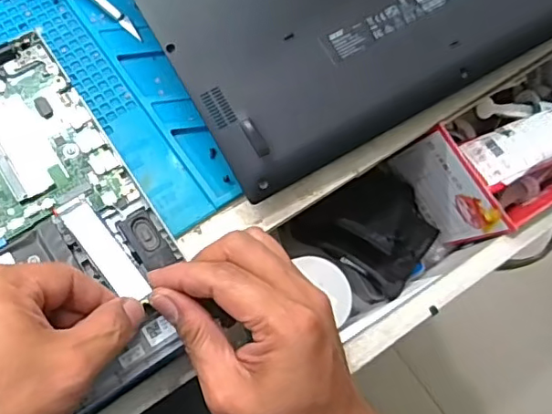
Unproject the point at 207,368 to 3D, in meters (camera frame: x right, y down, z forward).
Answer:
(-0.039, 0.086, 0.294)

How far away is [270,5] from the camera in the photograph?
0.380 metres

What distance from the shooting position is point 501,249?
1.422ft

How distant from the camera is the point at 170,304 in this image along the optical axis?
30.3cm

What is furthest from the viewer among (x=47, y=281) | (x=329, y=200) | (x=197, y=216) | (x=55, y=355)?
(x=329, y=200)

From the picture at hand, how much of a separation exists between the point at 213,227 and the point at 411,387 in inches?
34.73

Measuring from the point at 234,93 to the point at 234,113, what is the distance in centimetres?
1.4

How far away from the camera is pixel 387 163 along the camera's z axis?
0.513 meters

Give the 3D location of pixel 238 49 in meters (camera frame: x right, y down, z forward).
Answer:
(-0.027, -0.107, 0.367)

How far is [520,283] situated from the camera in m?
1.269

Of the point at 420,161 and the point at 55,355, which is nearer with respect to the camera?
the point at 55,355

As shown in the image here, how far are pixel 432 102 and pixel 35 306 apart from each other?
0.302 m

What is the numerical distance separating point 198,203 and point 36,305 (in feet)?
0.465

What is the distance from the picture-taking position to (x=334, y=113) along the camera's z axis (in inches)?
14.98

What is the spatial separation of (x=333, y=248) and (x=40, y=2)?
29.3 cm

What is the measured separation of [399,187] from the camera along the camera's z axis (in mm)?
499

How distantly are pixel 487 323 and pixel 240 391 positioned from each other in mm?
1056

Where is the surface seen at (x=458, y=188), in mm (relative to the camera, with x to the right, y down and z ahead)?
(131, -15, 448)

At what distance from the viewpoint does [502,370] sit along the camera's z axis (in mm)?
1224

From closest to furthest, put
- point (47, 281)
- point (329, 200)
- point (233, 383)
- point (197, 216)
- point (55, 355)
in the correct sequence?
point (55, 355) < point (47, 281) < point (233, 383) < point (197, 216) < point (329, 200)

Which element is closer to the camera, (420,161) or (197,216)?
(197,216)

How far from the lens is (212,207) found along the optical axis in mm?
365

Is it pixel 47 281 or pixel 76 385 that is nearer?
pixel 76 385
